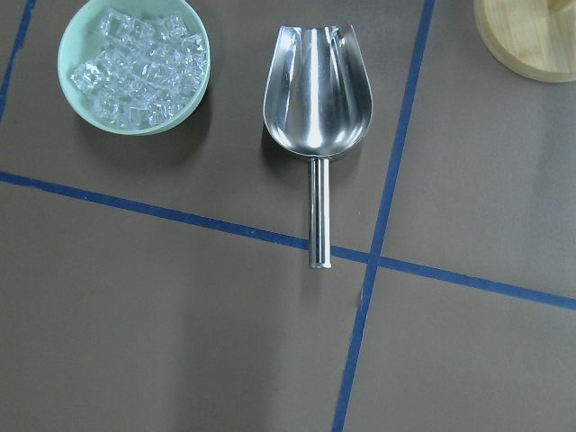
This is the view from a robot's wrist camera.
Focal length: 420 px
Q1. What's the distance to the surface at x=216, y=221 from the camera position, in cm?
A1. 40.4 cm

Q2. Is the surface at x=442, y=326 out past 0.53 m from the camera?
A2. no

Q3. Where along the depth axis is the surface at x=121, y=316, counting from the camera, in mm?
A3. 401 mm

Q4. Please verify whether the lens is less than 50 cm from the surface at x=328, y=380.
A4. yes

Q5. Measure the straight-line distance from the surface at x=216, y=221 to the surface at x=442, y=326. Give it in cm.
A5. 23.5 cm

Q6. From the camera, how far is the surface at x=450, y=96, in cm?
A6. 40.4 cm

